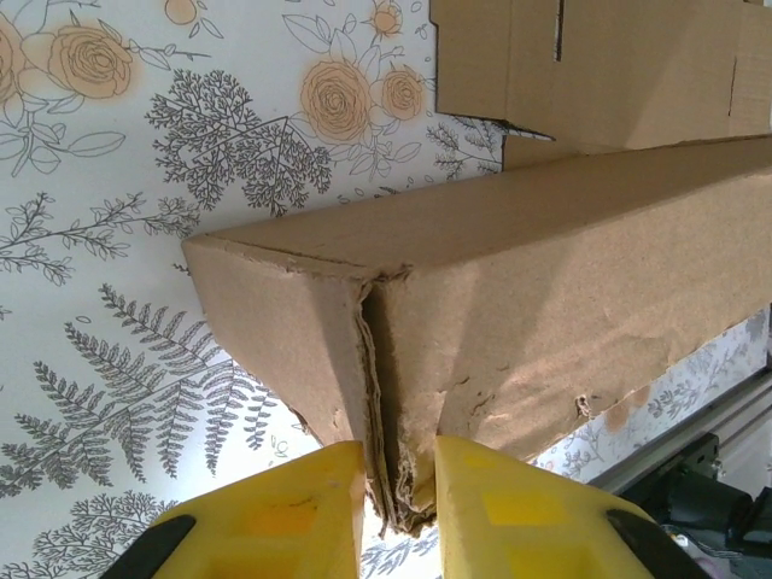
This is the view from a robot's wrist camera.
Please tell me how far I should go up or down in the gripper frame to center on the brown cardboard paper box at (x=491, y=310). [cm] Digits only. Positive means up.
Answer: 2.2
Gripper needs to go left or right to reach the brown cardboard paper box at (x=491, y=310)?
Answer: right
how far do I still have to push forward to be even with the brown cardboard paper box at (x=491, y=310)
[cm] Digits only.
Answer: 2.2
